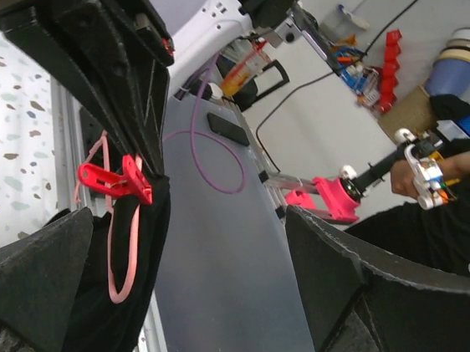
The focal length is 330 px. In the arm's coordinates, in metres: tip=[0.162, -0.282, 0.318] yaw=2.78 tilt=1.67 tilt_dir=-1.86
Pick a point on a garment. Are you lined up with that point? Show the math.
Garment: at (103, 326)
Going straight down, the gripper lands at: (125, 267)
Error right in the picture ≈ 0.010 m, after correcting for the viewing angle (in raw pixels, the point is left of the landing spot)
Error up in the picture ≈ -0.016 m
Picture right, in the arm's axes = (cos(yaw), sin(yaw)) = (cos(2.78), sin(2.78)) = (-0.935, 0.354)
Picture up, in the arm's axes = (-sin(yaw), cos(yaw)) = (-0.354, -0.935)
Move = error right × picture right + error up × picture up = 0.010 × (-0.935, 0.354) + (-0.016) × (-0.354, -0.935) = (-0.004, 0.019) m
Target = tip + move = (0.162, -0.282) + (-0.004, 0.019) = (0.158, -0.263) m
Distance to move = √((-0.004)² + 0.019²) = 0.019 m
Lined up (within 0.02 m)? 0.019 < 0.02, so yes
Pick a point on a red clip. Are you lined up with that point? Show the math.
Red clip: at (132, 182)
Going straight down, the gripper lands at: (125, 267)
Error right in the picture ≈ -0.018 m, after correcting for the viewing angle (in raw pixels, the point is right of the landing spot)
Error up in the picture ≈ 0.031 m
Picture right, in the arm's axes = (cos(yaw), sin(yaw)) = (cos(2.78), sin(2.78)) = (-0.935, 0.354)
Picture up, in the arm's axes = (-sin(yaw), cos(yaw)) = (-0.354, -0.935)
Move = error right × picture right + error up × picture up = -0.018 × (-0.935, 0.354) + 0.031 × (-0.354, -0.935) = (0.006, -0.035) m
Target = tip + move = (0.162, -0.282) + (0.006, -0.035) = (0.168, -0.317) m
Distance to move = √(0.006² + (-0.035)²) = 0.036 m
Lined up (within 0.02 m)? 0.036 ≥ 0.02, so no
